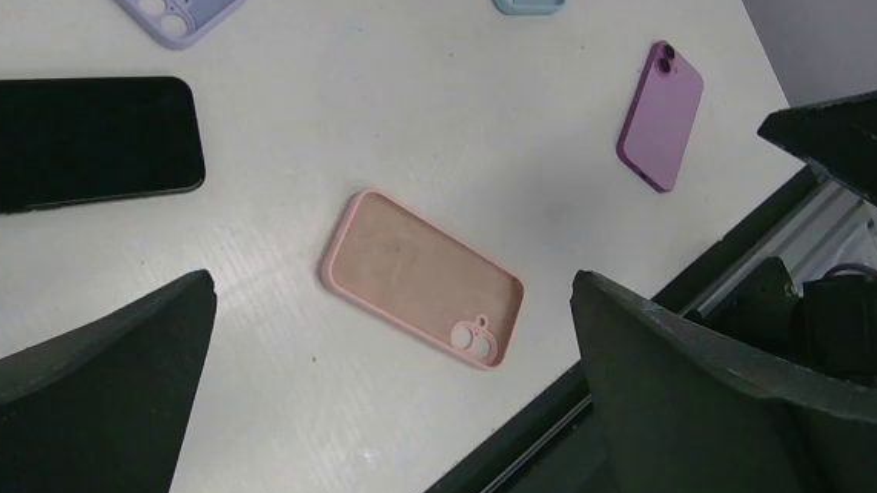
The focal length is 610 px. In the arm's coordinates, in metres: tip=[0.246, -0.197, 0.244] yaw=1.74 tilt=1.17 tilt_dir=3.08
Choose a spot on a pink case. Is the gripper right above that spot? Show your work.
Pink case: pixel (397, 266)
Where the gripper would land: (206, 324)
Error right in the image ≈ 0.123 m
Error up in the image ≈ 0.042 m
Image right, in the arm's axes = (cos(yaw), sin(yaw)) = (cos(1.74), sin(1.74)) = (-0.168, 0.986)
Image up, in the arm's axes = (-sin(yaw), cos(yaw)) = (-0.986, -0.168)
Move = error right × image right + error up × image up = 0.123 × (-0.168, 0.986) + 0.042 × (-0.986, -0.168) = (-0.062, 0.114) m
New position = tip + move = (0.246, -0.197) + (-0.062, 0.114) = (0.184, -0.083) m
Distance to move = √((-0.062)² + 0.114²) = 0.130 m
Lined up (within 0.02 m)? 0.130 ≥ 0.02, so no
